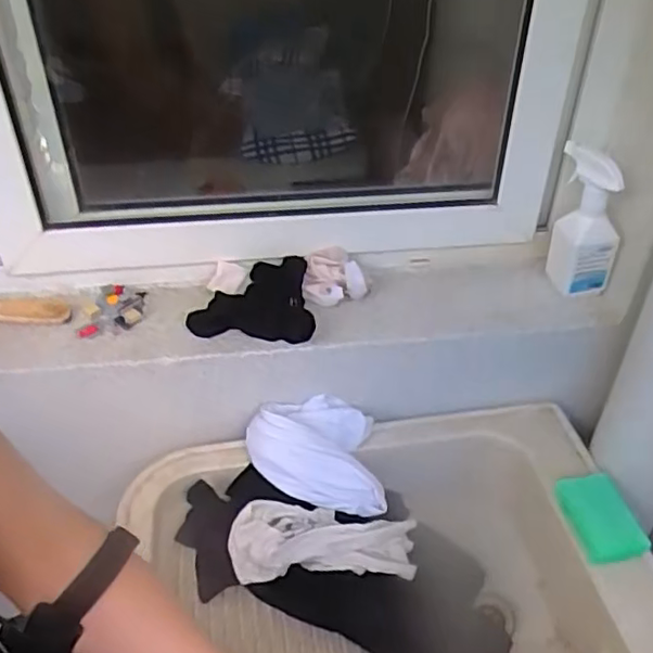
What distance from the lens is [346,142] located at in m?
1.974

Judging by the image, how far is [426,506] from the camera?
2.914 feet

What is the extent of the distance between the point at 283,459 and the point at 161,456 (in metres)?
0.169

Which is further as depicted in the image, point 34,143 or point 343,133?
point 343,133

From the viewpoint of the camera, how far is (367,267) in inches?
35.77

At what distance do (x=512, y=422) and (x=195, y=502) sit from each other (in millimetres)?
425

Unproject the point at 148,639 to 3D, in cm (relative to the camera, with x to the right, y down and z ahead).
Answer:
(-12.0, 21.0, 44.1)

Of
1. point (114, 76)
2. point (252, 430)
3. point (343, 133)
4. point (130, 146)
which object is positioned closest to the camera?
point (252, 430)

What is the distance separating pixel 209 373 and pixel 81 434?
17.6 cm

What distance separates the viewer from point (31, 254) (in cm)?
82.1

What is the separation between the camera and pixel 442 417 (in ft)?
2.934

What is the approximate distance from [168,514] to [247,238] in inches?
14.09

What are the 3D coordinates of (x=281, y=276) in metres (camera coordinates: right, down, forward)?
(-0.059, -0.066, 0.861)

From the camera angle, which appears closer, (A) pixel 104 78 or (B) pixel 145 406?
(B) pixel 145 406

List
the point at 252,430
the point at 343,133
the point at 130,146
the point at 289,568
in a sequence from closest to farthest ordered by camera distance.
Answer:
the point at 289,568 < the point at 252,430 < the point at 130,146 < the point at 343,133

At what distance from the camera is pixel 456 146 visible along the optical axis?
1119mm

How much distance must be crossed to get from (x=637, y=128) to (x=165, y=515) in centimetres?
75.7

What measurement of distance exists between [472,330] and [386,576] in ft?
1.044

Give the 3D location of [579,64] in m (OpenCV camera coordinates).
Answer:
(0.345, -0.357, 0.895)

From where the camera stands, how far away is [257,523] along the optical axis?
0.721 m

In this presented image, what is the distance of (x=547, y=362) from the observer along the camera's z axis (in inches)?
33.87

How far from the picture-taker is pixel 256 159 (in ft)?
6.478
